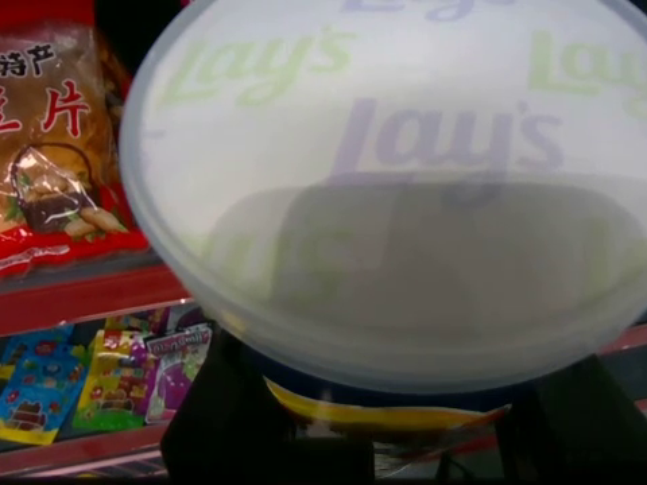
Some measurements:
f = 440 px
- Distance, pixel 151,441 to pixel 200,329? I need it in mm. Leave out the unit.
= 183
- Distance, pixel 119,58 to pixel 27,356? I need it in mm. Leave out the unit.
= 562
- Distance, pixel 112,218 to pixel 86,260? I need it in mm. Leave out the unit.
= 42
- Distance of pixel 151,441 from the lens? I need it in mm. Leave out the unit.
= 685
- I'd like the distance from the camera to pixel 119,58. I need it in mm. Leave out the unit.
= 486
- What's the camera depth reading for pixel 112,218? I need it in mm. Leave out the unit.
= 373
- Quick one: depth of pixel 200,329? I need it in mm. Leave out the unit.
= 764
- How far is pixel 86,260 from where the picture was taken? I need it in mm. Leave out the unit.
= 378
